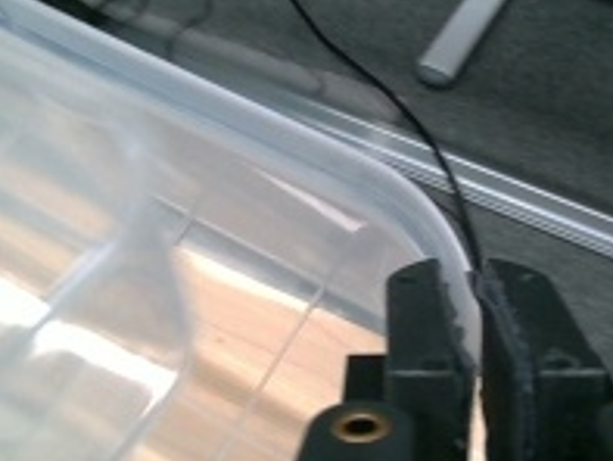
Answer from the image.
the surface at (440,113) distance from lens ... 124 cm
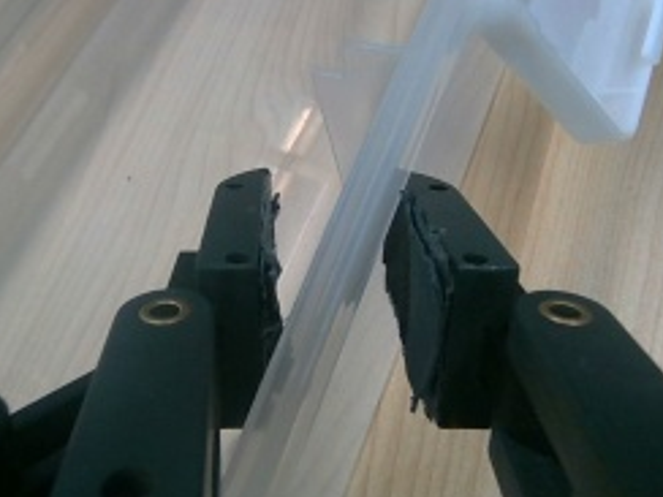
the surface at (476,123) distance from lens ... 21 cm
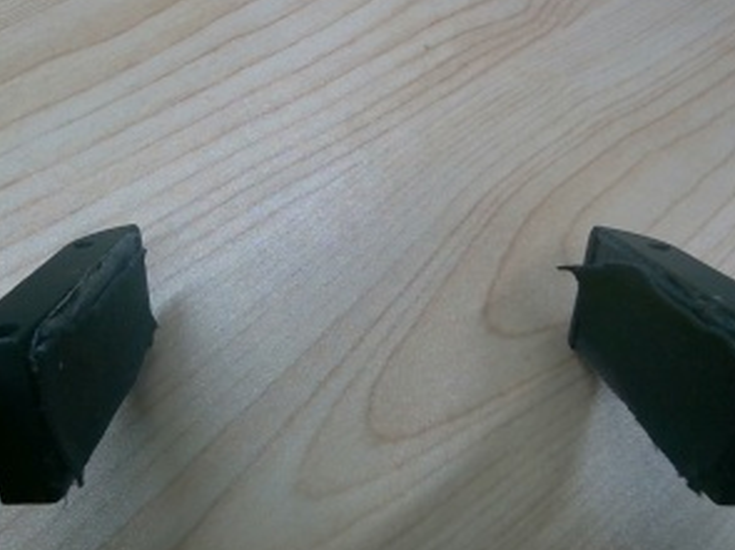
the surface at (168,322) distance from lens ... 10 cm
